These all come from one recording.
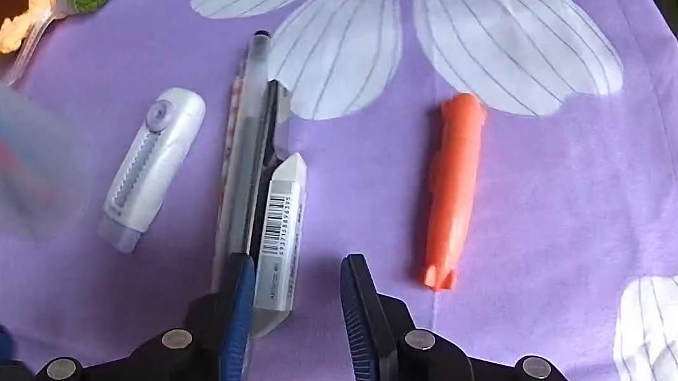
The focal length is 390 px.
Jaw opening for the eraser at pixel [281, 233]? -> 0.5 in
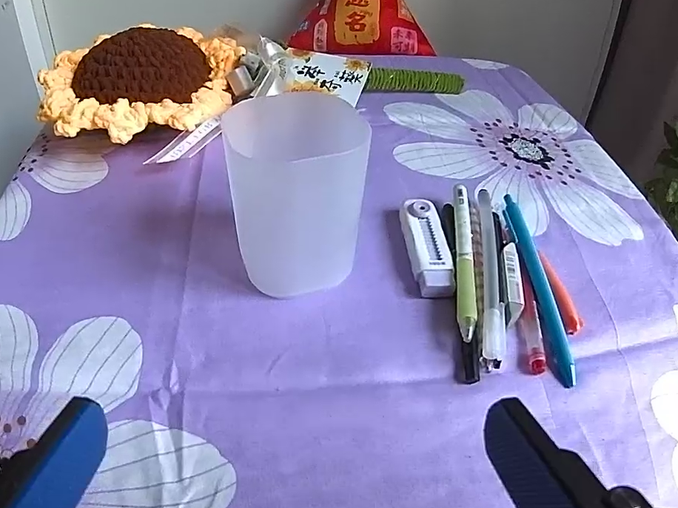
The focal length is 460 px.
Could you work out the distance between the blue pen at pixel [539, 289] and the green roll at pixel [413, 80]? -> 11.0 in
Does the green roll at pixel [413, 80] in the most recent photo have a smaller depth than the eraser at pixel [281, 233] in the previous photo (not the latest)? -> No
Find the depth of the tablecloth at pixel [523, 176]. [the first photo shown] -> 4.7 in
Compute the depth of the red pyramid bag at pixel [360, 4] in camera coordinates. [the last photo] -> 20.7 in
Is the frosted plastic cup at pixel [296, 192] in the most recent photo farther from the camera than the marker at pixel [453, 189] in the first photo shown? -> Yes
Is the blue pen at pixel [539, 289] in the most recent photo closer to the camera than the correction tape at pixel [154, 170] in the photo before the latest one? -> No
